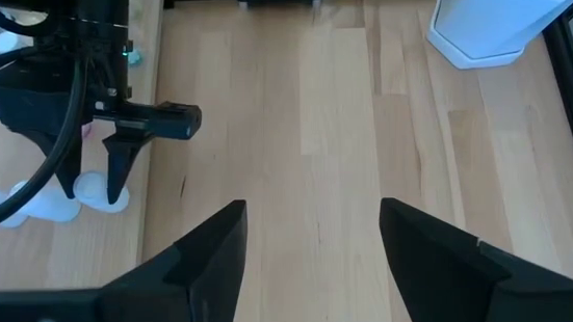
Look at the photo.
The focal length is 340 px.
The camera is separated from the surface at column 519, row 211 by 0.388 metres.
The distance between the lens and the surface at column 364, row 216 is 0.394 metres.
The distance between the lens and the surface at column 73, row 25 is 0.232 metres.
